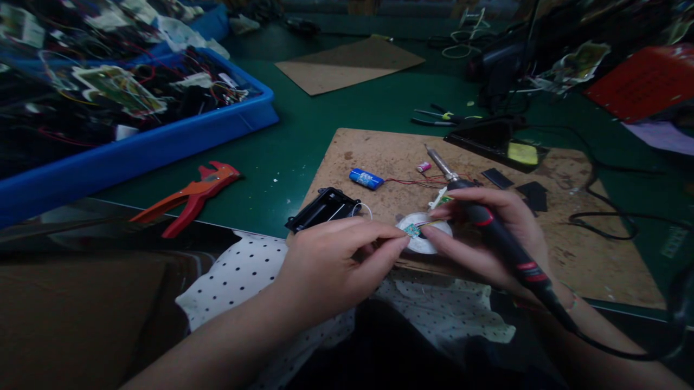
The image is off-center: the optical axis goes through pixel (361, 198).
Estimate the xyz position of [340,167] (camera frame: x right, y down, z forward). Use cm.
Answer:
(-3.8, -7.3, 29.8)

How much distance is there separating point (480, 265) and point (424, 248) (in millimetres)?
48

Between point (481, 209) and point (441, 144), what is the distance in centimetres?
23.3

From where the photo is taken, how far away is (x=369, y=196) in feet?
0.88

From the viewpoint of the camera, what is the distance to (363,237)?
12.6 centimetres

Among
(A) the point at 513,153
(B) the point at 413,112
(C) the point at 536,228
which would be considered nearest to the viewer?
(C) the point at 536,228

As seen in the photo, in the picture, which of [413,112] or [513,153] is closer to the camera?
[513,153]

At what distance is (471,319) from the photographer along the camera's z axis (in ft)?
0.97

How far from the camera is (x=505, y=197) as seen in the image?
0.439 feet

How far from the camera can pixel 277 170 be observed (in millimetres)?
321

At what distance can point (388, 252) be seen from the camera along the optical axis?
146mm

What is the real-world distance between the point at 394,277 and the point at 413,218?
0.29 meters

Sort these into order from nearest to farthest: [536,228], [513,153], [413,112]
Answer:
[536,228] < [513,153] < [413,112]

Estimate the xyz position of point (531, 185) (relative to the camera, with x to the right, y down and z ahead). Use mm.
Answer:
(274, -27, 271)

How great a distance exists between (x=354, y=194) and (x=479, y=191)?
17.0 centimetres

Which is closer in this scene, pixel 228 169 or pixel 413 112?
pixel 228 169

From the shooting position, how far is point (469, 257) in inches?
5.93

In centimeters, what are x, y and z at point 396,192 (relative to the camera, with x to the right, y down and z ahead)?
(5.4, -1.3, 27.0)

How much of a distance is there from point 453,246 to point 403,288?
27.8 centimetres

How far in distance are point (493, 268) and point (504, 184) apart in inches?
8.11

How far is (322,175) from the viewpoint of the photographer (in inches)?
11.39

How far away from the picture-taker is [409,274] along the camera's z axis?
1.229 ft
